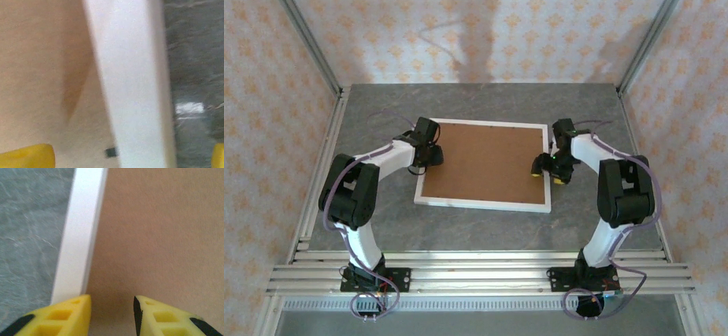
- Please state the horizontal and vertical adjustment that aligns the gripper's axis with the board @ [8, 36].
[a] 2.2 inches left, 1.6 inches up [b] 2.2 inches left, 1.6 inches down [c] 2.2 inches right, 1.6 inches up [d] 2.2 inches right, 1.6 inches down
- a
- How far into the scene is the board @ [8, 36], counting from the camera?
[a] 8.8 inches [b] 13.2 inches [c] 4.0 inches [d] 5.9 inches
- c
